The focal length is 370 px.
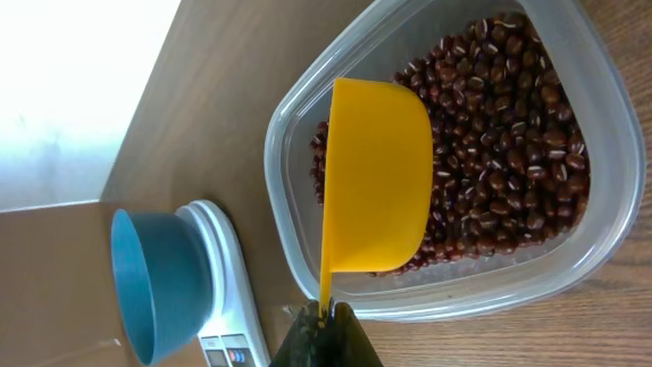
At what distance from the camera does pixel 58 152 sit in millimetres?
783

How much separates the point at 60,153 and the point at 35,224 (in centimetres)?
38.3

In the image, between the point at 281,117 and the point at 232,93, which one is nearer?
the point at 281,117

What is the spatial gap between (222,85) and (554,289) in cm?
39.0

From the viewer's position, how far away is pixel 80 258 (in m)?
1.052

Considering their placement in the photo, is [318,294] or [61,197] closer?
[318,294]

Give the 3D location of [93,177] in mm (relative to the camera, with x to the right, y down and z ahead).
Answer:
(-601, -15, 959)

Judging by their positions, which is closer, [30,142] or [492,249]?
[492,249]

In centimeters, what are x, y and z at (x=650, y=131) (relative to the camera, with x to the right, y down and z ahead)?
(12.5, -2.0, 13.8)

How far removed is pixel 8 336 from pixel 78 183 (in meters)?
0.410

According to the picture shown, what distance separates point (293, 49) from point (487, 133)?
20.9 cm

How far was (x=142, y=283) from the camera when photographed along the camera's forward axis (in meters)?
0.465

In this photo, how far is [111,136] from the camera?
2.576 ft

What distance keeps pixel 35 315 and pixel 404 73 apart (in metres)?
1.186

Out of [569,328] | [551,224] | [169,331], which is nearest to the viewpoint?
[551,224]

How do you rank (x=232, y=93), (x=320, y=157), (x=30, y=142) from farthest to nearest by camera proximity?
(x=30, y=142)
(x=232, y=93)
(x=320, y=157)

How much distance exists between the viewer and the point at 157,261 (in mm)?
347

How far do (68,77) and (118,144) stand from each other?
0.895 ft

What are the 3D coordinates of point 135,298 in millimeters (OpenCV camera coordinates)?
(-236, 143, 459)

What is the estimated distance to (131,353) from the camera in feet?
3.200

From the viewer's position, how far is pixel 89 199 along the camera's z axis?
1.098 metres

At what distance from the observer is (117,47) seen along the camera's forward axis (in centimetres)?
53.9

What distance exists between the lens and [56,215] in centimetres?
106.2
